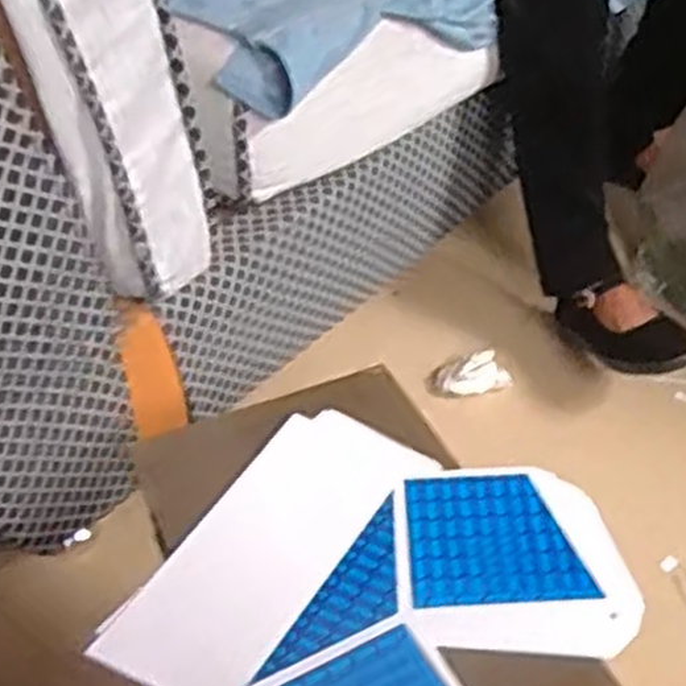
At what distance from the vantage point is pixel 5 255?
0.79 m

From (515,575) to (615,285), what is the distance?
0.64 metres

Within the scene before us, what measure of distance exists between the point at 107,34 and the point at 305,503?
1.233 feet

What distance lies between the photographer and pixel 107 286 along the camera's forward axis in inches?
34.59

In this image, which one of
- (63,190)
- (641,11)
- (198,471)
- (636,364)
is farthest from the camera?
(641,11)

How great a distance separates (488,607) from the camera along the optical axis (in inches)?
23.18

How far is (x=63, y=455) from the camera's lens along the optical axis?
2.995ft

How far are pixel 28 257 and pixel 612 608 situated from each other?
0.52 metres

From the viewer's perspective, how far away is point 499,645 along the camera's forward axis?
573 mm

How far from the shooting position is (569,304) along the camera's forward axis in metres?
1.22

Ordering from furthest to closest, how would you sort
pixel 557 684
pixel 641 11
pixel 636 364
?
pixel 641 11
pixel 636 364
pixel 557 684

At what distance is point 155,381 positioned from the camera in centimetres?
96.7

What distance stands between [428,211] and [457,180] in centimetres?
6.6

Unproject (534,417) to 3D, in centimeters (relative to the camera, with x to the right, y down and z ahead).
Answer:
(23.4, 9.2, 117.3)

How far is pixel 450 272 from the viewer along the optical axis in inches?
53.22

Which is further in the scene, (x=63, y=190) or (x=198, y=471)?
(x=63, y=190)

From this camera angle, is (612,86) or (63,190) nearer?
(63,190)

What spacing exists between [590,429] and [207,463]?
57.6cm

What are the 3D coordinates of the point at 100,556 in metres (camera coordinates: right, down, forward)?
(-0.251, 0.227, 1.055)

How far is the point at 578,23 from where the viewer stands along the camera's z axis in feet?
3.82

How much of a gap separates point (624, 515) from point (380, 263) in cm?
41.1

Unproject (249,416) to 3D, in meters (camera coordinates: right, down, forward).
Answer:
(-0.067, 0.057, 0.750)
